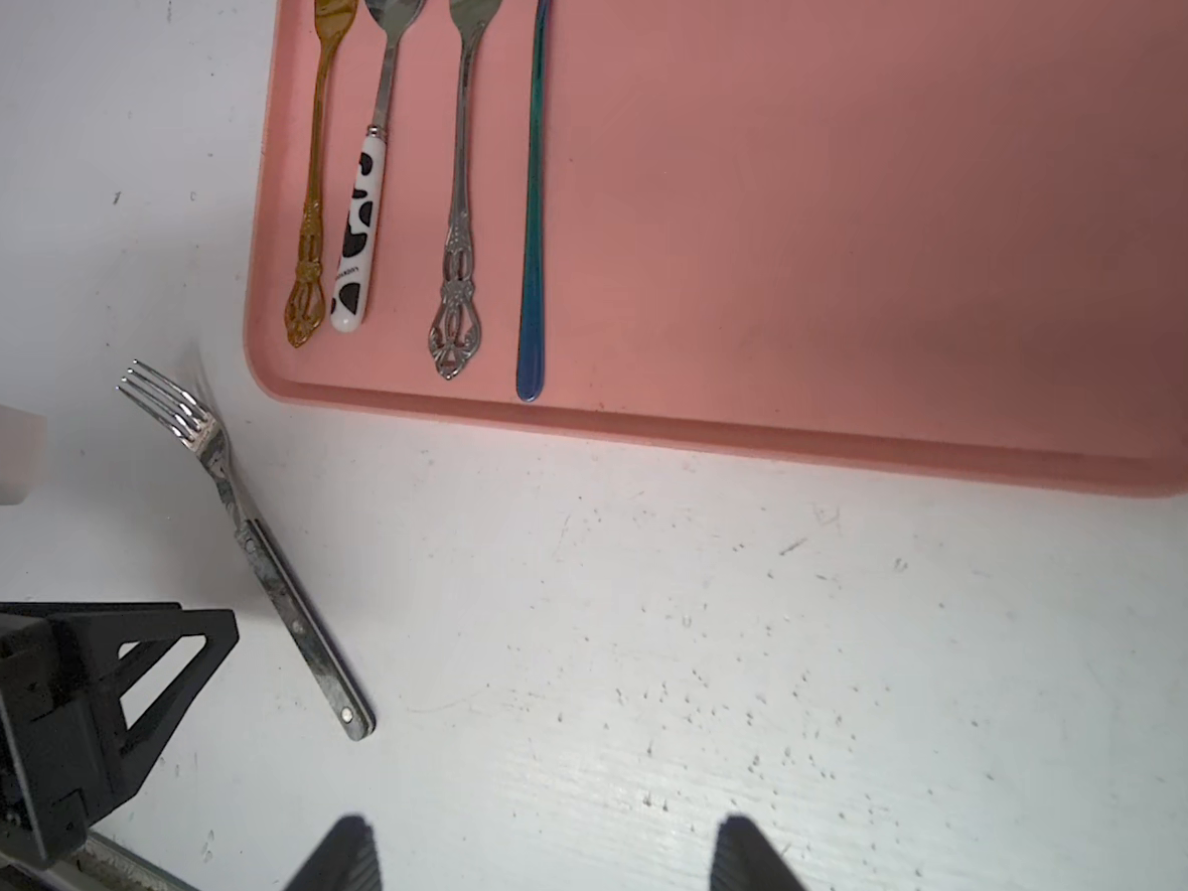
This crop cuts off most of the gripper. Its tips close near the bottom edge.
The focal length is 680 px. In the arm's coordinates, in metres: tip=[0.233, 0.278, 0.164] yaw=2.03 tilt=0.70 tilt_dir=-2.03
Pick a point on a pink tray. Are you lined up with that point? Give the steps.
Pink tray: at (951, 123)
Spot straight below the gripper: (751, 658)
Gap right in the image ≈ 0.065 m
Gap up in the image ≈ 0.160 m
Image right, in the arm's axes = (cos(yaw), sin(yaw)) = (cos(2.03), sin(2.03)) = (-0.443, 0.896)
Image up, in the arm's axes = (-sin(yaw), cos(yaw)) = (-0.896, -0.443)
Move = gap right × image right + gap up × image up = 0.065 × (-0.443, 0.896) + 0.160 × (-0.896, -0.443) = (-0.172, -0.013) m
Goal = tip + move = (0.233, 0.278) + (-0.172, -0.013) = (0.061, 0.265) m
Length of the move = √((-0.172)² + (-0.013)²) = 0.172 m
Lined up (within 0.02 m)? 0.172 ≥ 0.02, so no
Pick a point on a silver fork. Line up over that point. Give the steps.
Silver fork: at (206, 445)
Spot straight below the gripper: (751, 658)
Gap right in the image ≈ -0.274 m
Gap up in the image ≈ 0.080 m
Image right, in the arm's axes = (cos(yaw), sin(yaw)) = (cos(2.03), sin(2.03)) = (-0.443, 0.896)
Image up, in the arm's axes = (-sin(yaw), cos(yaw)) = (-0.896, -0.443)
Move = gap right × image right + gap up × image up = -0.274 × (-0.443, 0.896) + 0.080 × (-0.896, -0.443) = (0.050, -0.281) m
Goal = tip + move = (0.233, 0.278) + (0.050, -0.281) = (0.283, -0.003) m
Length of the move = √(0.050² + (-0.281)²) = 0.285 m
Lined up before moving (within 0.02 m)? 0.285 ≥ 0.02, so no
